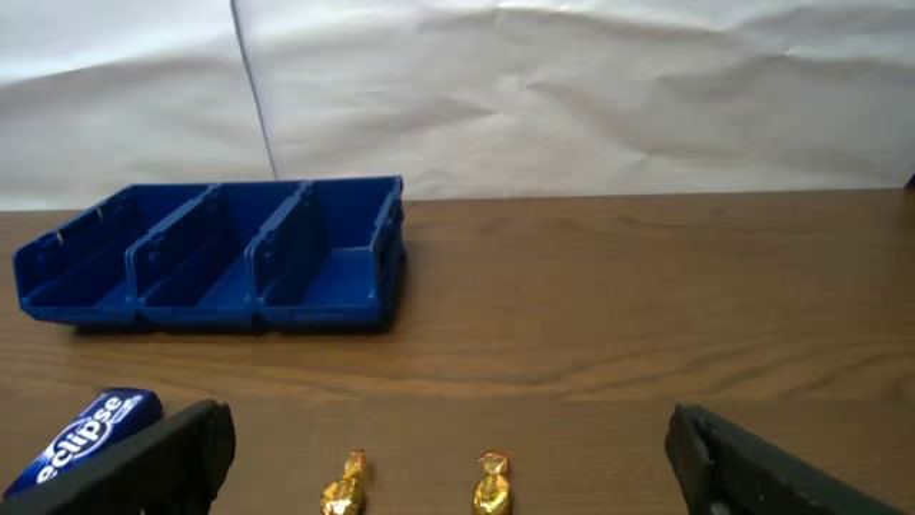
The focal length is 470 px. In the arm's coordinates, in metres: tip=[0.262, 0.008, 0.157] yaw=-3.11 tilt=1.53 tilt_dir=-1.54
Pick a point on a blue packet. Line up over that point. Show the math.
Blue packet: pixel (79, 435)
Spot straight below the gripper: below the picture
Offset right in the picture ≈ -0.235 m
Offset up in the picture ≈ 0.110 m
Picture right, in the arm's axes = (cos(yaw), sin(yaw)) = (cos(-3.11), sin(-3.11)) = (-1.000, -0.032)
Picture up, in the arm's axes = (-sin(yaw), cos(yaw)) = (0.032, -1.000)
Move = offset right × picture right + offset up × picture up = -0.235 × (-1.000, -0.032) + 0.110 × (0.032, -1.000) = (0.239, -0.102) m
Goal = tip + move = (0.262, 0.008) + (0.239, -0.102) = (0.501, -0.094) m
Length of the move = √(0.239² + (-0.102)²) = 0.260 m
Lined up before the move (within 0.02 m)? 0.260 ≥ 0.02, so no
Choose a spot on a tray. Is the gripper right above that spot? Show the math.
Tray: pixel (329, 308)
Spot straight below the gripper: below the picture
Offset right in the picture ≈ -0.110 m
Offset up in the picture ≈ 0.225 m
Picture right, in the arm's axes = (cos(yaw), sin(yaw)) = (cos(-3.11), sin(-3.11)) = (-1.000, -0.032)
Picture up, in the arm's axes = (-sin(yaw), cos(yaw)) = (0.032, -1.000)
Move = offset right × picture right + offset up × picture up = -0.110 × (-1.000, -0.032) + 0.225 × (0.032, -1.000) = (0.117, -0.221) m
Goal = tip + move = (0.262, 0.008) + (0.117, -0.221) = (0.379, -0.213) m
Length of the move = √(0.117² + (-0.221)²) = 0.250 m
Lined up (within 0.02 m)? 0.250 ≥ 0.02, so no
